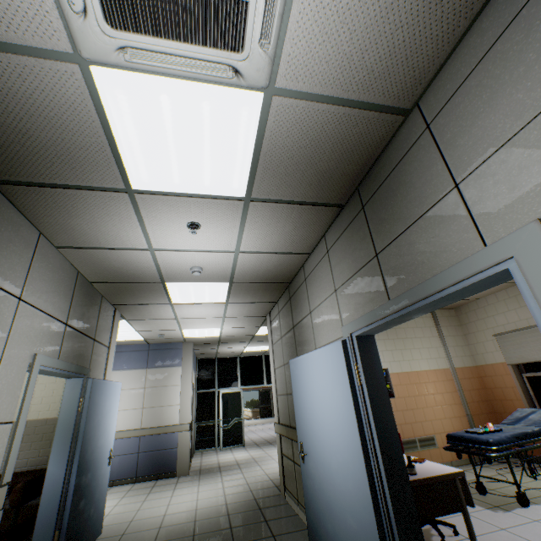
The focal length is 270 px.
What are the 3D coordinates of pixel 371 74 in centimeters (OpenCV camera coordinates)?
(60, -116, 160)

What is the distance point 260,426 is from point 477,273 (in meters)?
17.7

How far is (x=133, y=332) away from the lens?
6.57m

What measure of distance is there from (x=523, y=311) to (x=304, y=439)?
18.0ft

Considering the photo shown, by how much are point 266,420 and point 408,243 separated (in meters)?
21.2

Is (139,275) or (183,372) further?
(183,372)

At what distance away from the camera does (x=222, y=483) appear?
230 inches

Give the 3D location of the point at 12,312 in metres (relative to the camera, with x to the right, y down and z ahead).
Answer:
(-2.24, 0.36, 2.35)

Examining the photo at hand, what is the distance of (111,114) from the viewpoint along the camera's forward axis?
1686 millimetres

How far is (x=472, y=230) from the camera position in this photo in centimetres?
142

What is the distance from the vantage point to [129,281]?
3930 mm

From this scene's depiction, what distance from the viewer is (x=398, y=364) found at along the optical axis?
6199mm

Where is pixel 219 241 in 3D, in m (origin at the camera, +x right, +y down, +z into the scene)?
(-0.59, -0.34, 3.13)

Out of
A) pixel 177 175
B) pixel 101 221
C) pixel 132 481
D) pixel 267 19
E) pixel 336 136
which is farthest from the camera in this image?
pixel 132 481

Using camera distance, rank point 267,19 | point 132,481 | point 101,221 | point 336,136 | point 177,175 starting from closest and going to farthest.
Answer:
point 267,19, point 336,136, point 177,175, point 101,221, point 132,481

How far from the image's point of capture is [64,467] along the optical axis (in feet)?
10.7

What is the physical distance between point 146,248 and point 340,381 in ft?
8.41

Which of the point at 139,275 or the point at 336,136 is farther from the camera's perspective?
the point at 139,275

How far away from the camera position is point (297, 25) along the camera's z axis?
1.36 m

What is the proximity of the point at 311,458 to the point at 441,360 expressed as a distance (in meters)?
4.99

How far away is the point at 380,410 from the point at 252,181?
2238 mm

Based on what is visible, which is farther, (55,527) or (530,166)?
(55,527)

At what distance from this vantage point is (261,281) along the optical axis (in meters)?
4.36
